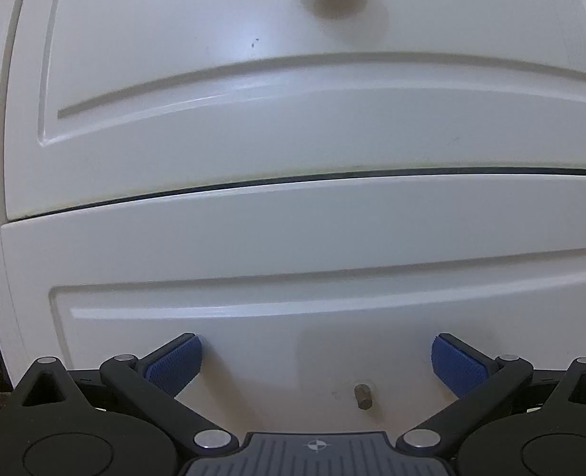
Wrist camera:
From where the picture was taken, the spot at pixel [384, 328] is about 6 in away.
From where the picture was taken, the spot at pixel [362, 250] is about 6 in away.
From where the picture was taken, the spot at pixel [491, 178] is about 5 in away.
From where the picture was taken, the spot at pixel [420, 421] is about 6 in away.
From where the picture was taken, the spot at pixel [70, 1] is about 6 in away.
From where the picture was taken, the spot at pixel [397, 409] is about 6 in away.
